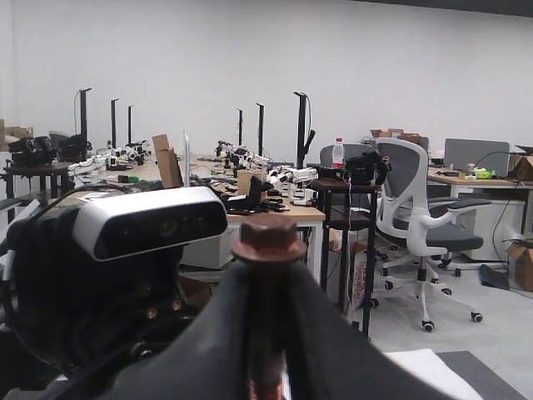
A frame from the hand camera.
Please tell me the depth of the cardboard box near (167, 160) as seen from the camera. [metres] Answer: 2.169 m.
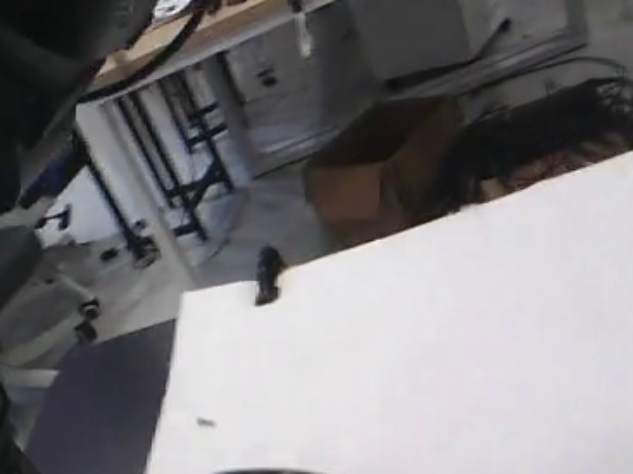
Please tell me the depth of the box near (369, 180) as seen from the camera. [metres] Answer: 1.913 m.
